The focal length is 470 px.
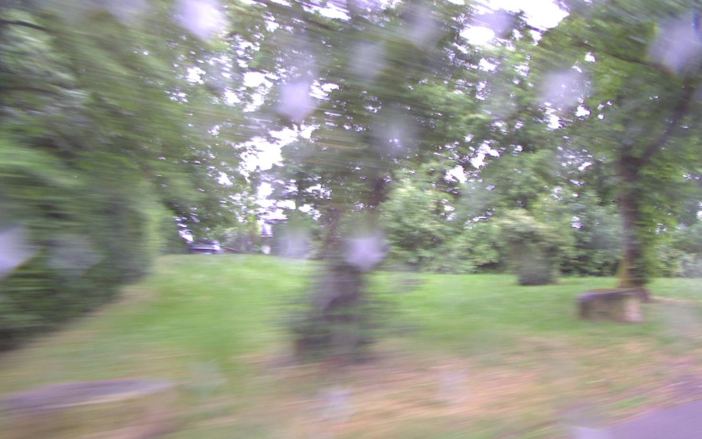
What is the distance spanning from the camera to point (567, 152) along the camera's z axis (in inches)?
933

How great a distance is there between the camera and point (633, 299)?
24.2 feet

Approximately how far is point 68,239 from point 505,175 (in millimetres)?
14969

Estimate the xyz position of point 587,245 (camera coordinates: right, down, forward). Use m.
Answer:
(7.99, 0.83, 15.63)

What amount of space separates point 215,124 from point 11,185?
4069mm

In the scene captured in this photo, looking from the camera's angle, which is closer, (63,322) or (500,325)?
(500,325)

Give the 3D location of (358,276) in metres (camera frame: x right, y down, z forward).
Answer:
(0.08, 0.57, 4.83)

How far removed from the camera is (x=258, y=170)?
3481mm

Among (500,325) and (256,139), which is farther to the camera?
(500,325)

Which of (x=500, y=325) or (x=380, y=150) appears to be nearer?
(x=380, y=150)

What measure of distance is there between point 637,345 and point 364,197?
408cm

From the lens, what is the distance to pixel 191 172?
28969 millimetres

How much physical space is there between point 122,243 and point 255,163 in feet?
27.6

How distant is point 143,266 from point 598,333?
41.3ft

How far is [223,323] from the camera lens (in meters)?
7.23

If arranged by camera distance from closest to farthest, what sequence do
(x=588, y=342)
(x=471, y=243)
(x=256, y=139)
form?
(x=256, y=139)
(x=588, y=342)
(x=471, y=243)

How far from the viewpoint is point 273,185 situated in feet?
99.6

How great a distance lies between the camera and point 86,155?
12.0 metres

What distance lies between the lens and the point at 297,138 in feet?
12.1

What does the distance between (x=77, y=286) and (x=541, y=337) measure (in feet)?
24.3

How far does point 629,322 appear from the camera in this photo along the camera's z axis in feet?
22.7

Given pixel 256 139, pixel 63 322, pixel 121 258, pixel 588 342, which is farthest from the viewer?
pixel 121 258

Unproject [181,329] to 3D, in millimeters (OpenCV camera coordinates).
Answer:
(-2398, 1503, 6684)
